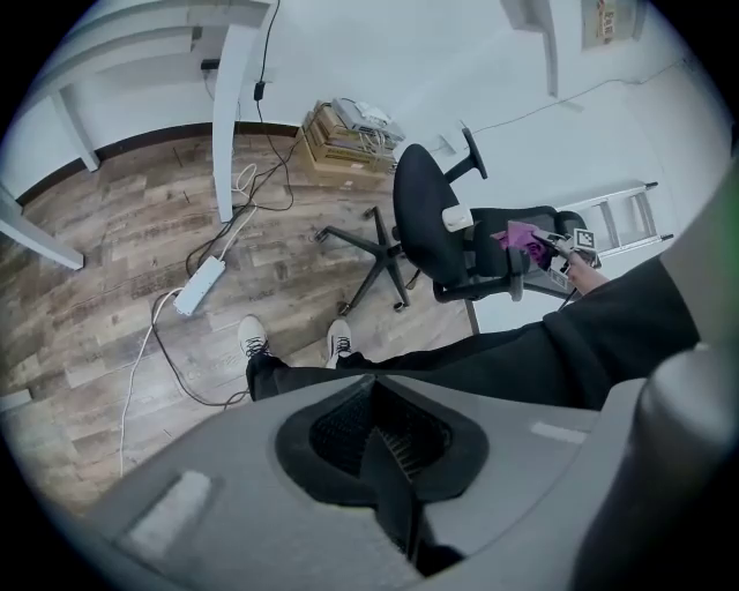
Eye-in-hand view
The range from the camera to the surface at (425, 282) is 131.7 cm.
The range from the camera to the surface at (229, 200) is 46.5 cm.
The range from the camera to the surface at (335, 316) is 81.9 cm.
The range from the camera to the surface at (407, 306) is 103.8 cm.
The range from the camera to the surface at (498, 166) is 103.9 cm.
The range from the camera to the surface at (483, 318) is 159.9 cm.
